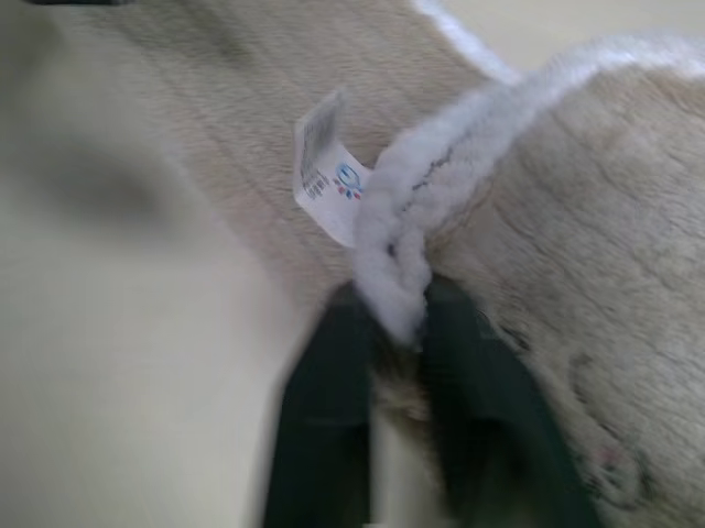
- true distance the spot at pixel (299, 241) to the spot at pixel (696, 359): 0.088 m
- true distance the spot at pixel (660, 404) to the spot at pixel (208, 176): 0.124 m
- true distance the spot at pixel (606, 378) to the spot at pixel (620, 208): 0.037 m
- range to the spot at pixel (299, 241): 0.114 m
